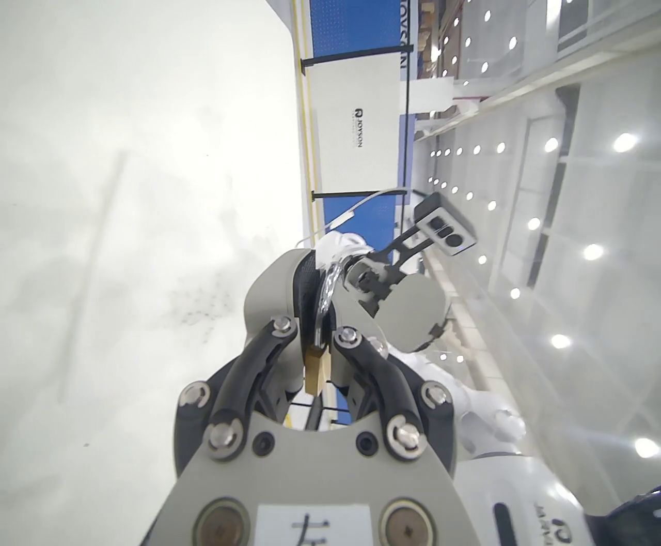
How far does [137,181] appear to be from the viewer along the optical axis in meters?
0.205

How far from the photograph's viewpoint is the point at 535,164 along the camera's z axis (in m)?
4.432

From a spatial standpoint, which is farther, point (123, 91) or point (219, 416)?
point (123, 91)

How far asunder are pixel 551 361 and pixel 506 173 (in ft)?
12.688

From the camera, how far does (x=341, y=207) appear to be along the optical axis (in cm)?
296.8

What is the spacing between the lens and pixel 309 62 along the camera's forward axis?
2287mm

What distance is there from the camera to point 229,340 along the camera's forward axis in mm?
366

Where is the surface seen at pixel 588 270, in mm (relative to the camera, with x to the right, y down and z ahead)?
(4069, -39, 3473)

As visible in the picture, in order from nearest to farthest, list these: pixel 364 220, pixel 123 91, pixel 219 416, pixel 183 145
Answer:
pixel 219 416 < pixel 123 91 < pixel 183 145 < pixel 364 220

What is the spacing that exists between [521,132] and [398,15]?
4.365 meters

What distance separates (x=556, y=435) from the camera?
12.629 feet

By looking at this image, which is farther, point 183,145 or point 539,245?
point 539,245

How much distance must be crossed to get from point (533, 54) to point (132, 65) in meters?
6.309

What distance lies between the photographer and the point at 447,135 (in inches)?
265.28

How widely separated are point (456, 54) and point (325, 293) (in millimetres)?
8640

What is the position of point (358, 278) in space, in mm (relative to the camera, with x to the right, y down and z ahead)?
(36, 5, 239)

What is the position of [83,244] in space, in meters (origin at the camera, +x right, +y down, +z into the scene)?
(-0.171, -0.021, 0.168)

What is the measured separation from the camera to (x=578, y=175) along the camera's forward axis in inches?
141.53

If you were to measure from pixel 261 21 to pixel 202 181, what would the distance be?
316 mm

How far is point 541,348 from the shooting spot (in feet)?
14.143

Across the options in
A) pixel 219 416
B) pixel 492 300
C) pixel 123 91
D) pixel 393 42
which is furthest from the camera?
pixel 492 300

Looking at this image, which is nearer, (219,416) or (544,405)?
(219,416)

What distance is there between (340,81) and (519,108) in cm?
476.3
